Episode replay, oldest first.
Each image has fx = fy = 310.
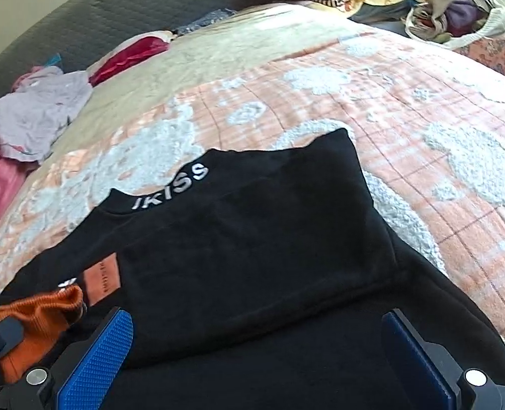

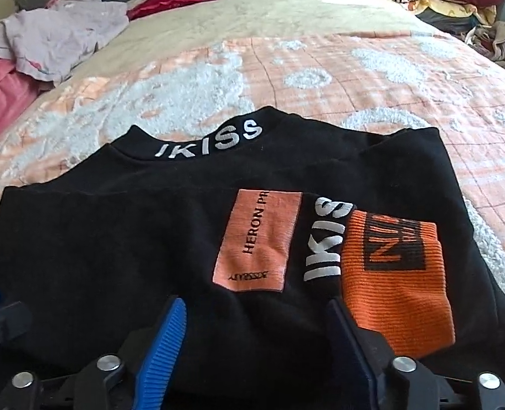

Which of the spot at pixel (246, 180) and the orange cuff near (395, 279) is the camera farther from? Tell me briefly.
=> The spot at pixel (246, 180), I'd say.
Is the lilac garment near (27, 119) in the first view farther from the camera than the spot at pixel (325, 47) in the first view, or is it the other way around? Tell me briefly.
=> The lilac garment near (27, 119) in the first view is more distant.
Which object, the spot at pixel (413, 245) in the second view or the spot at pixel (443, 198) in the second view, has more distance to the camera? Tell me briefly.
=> The spot at pixel (443, 198) in the second view is the farther one.
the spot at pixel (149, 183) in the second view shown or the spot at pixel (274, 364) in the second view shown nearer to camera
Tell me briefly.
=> It's the spot at pixel (274, 364) in the second view shown.
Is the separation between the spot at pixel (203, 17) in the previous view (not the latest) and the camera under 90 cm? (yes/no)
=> No.
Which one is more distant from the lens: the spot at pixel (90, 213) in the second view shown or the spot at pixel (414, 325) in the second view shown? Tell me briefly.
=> the spot at pixel (90, 213) in the second view shown
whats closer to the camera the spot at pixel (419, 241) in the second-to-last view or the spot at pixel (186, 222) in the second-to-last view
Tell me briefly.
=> It's the spot at pixel (419, 241) in the second-to-last view.
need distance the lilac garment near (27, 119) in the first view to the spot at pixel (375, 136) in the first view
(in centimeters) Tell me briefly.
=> About 104.5 cm.
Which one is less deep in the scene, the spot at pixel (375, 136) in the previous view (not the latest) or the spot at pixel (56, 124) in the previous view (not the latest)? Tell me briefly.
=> The spot at pixel (375, 136) in the previous view (not the latest), I think.
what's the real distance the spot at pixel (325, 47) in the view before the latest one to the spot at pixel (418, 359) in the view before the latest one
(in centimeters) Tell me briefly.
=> Somewhere around 65.8 cm.
